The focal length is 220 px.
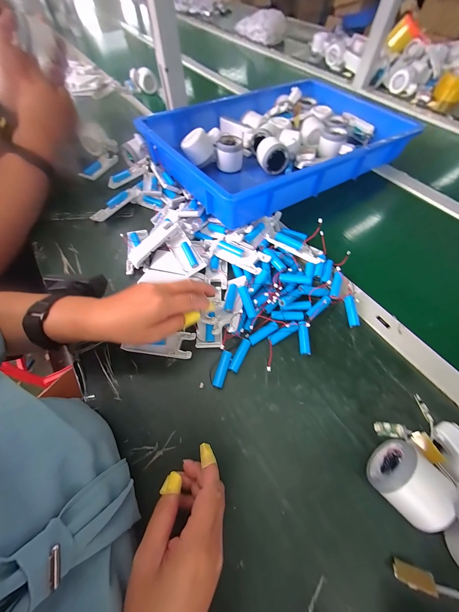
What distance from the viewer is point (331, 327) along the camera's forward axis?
0.35m

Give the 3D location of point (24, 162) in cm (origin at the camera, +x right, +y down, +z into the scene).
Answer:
(-38.3, -26.8, 41.2)

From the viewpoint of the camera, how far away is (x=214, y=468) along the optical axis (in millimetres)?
224

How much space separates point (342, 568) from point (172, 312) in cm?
32.0

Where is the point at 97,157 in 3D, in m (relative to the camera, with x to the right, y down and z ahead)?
(-0.343, -0.384, 0.572)

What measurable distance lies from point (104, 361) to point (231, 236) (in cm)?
29.1

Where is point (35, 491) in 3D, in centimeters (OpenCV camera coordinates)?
(-14.4, 13.8, 16.4)

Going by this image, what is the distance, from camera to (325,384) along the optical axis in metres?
0.31

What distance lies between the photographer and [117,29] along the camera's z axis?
3.728 ft

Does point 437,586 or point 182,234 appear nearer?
point 437,586

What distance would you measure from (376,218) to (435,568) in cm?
60.2

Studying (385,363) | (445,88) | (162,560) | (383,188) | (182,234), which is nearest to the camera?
(162,560)

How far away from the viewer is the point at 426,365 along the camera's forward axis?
316 millimetres

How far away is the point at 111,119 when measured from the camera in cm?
76.5

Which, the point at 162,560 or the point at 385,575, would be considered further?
the point at 385,575

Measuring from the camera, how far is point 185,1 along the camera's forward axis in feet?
3.89

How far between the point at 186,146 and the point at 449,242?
60.7cm

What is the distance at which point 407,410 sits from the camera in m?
0.29

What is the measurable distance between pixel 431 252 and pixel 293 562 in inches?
24.82

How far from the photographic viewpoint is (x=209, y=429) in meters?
0.28

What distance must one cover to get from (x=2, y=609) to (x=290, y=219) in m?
0.70

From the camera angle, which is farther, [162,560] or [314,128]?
[314,128]

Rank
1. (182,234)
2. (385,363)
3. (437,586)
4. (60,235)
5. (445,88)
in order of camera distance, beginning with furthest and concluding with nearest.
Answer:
(445,88) > (60,235) > (182,234) > (385,363) > (437,586)
